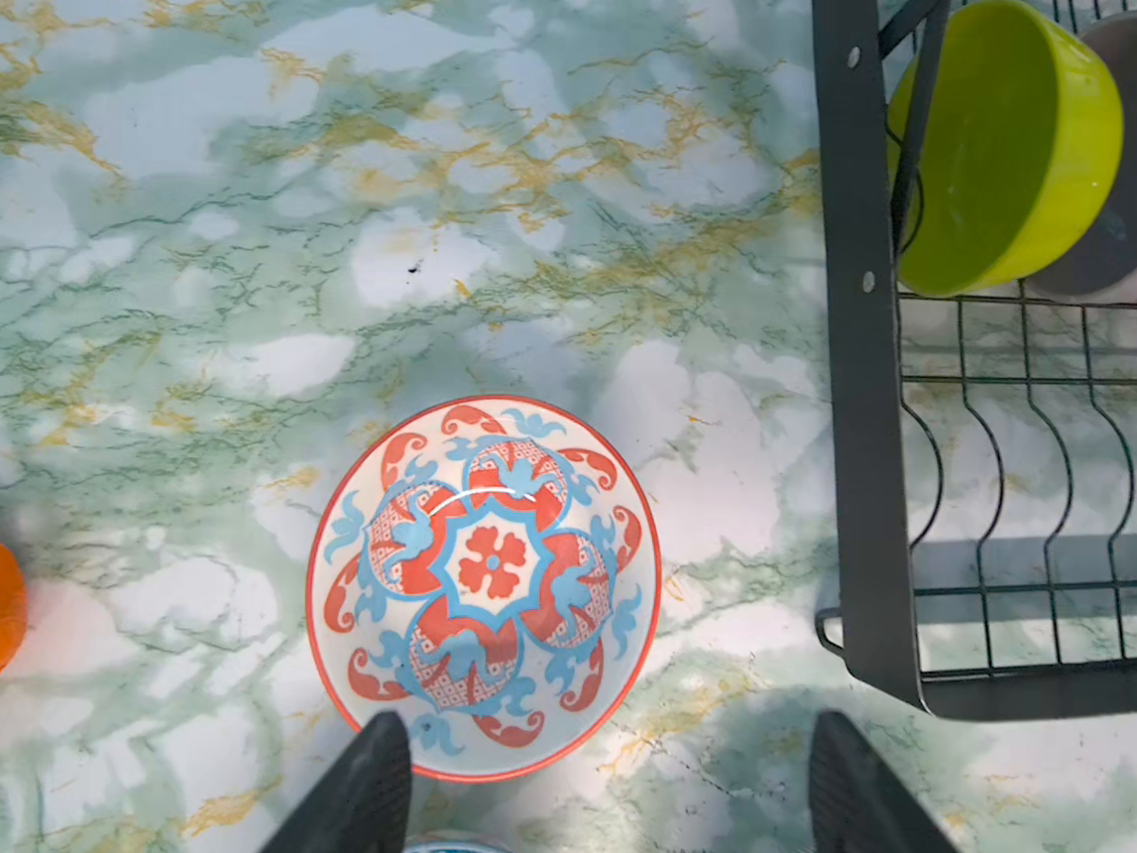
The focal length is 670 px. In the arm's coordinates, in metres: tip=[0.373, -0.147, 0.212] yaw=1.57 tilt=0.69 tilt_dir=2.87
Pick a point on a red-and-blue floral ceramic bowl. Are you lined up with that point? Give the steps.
Red-and-blue floral ceramic bowl: pixel (483, 560)
Going straight down, the gripper lands at: (497, 594)
Error right in the image ≈ -0.007 m
Error up in the image ≈ 0.013 m
Image right, in the arm's axes = (cos(yaw), sin(yaw)) = (cos(1.57), sin(1.57)) = (0.001, 1.000)
Image up, in the arm's axes = (-sin(yaw), cos(yaw)) = (-1.000, 0.001)
Move = error right × image right + error up × image up = -0.007 × (0.001, 1.000) + 0.013 × (-1.000, 0.001) = (-0.013, -0.007) m
Target = tip + move = (0.373, -0.147) + (-0.013, -0.007) = (0.360, -0.154) m
Length of the move = √((-0.013)² + (-0.007)²) = 0.015 m
Lined up (within 0.02 m)? 0.015 < 0.02, so yes
